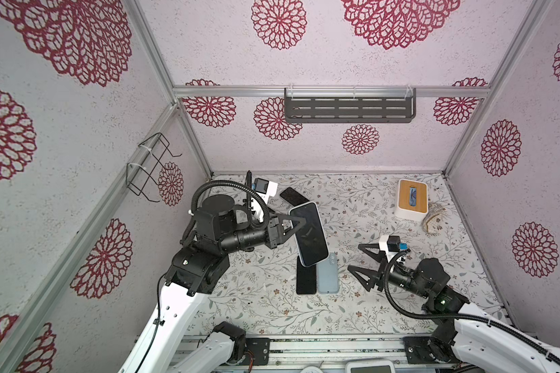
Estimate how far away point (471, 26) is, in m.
0.80
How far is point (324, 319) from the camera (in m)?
0.82
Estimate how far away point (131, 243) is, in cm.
76.8
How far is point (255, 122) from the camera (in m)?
1.06
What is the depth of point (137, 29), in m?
0.76
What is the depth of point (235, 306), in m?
0.84
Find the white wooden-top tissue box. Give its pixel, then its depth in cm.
(413, 195), 110.5 cm
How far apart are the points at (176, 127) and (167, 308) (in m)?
0.82
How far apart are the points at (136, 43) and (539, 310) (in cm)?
148.9
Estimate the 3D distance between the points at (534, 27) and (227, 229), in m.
1.06
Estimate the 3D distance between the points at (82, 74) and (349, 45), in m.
0.74
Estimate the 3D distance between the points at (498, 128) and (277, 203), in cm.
92.1
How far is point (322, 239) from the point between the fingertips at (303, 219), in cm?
7.3
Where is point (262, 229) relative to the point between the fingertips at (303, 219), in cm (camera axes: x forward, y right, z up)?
-6.8, -8.1, -1.4
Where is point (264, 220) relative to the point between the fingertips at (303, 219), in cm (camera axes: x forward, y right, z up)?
-8.1, -7.3, 0.5
